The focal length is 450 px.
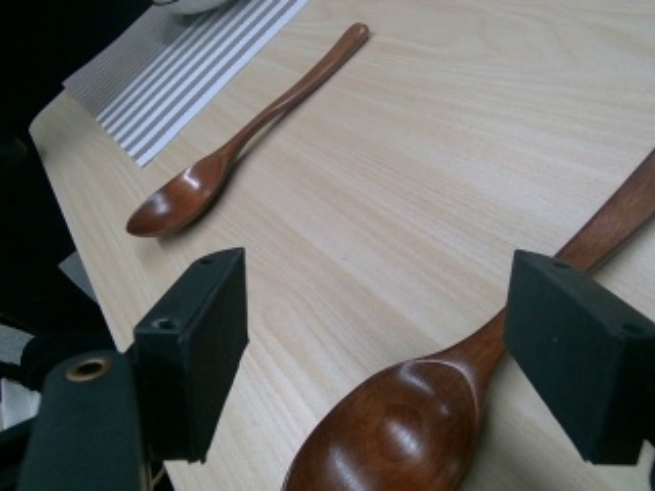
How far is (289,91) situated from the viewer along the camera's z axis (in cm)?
26.6

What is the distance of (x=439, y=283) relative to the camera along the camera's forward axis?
0.160 meters

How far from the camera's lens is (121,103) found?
409 millimetres

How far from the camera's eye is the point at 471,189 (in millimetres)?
175

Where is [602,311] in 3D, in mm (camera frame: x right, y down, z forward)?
(43, 10, 69)

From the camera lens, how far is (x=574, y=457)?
11.4cm

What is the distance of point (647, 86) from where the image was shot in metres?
0.162

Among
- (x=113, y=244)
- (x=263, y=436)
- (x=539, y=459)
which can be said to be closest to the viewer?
(x=539, y=459)

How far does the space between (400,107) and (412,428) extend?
153 mm

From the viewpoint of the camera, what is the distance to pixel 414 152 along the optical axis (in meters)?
0.201

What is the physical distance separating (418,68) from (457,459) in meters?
0.187

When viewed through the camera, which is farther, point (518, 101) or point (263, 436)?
point (518, 101)

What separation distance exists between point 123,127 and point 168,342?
36.0cm

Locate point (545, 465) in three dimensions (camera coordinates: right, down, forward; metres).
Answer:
(0.058, 0.058, 0.116)

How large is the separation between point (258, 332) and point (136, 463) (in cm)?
13.9

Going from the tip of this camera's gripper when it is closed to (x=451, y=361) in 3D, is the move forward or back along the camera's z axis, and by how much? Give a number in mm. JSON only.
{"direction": "forward", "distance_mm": 19}

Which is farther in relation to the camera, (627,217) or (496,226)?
(496,226)

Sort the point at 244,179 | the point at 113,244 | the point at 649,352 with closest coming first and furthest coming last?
the point at 649,352
the point at 244,179
the point at 113,244

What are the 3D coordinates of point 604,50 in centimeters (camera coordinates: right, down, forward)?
(11.4, -8.0, 18.0)

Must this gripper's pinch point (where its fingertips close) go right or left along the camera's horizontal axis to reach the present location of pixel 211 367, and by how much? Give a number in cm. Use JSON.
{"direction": "left", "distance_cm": 3.0}

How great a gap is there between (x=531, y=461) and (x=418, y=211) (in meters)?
0.098

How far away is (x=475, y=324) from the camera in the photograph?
146 millimetres

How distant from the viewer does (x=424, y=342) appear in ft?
0.495

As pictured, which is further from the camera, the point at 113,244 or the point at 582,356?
the point at 113,244

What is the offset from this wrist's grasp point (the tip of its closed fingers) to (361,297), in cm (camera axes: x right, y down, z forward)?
(0.3, 1.4, 6.1)

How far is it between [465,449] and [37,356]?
35.7 cm

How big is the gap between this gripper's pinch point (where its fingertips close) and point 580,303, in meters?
0.051
